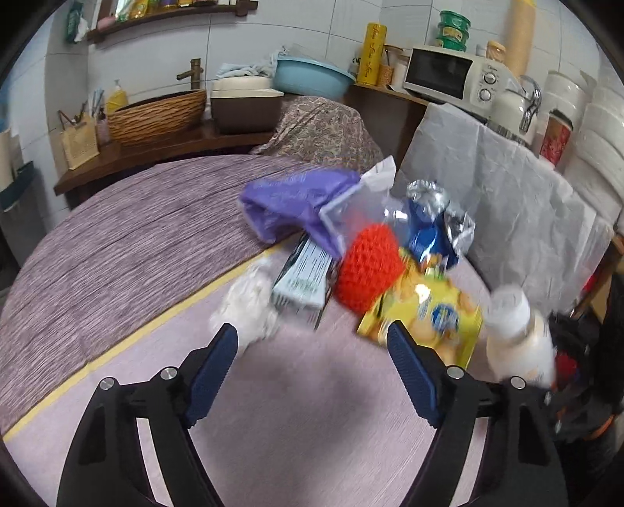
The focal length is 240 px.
Of pixel (133, 366) and pixel (342, 113), the one nearer the lens is pixel (133, 366).
The photo places pixel (150, 110) at a depth of 47.6 cm.
The photo places pixel (347, 278) at a depth of 21.4 cm.
Seen from the camera, pixel (261, 217) lies at a depth of 24.8 cm.
The camera sees pixel (176, 252) at a depth of 26.6 cm.
The distance from the camera to pixel (156, 282) is 22.9 cm.
The distance of pixel (133, 366) from pixel (150, 110) is about 69.9 cm.
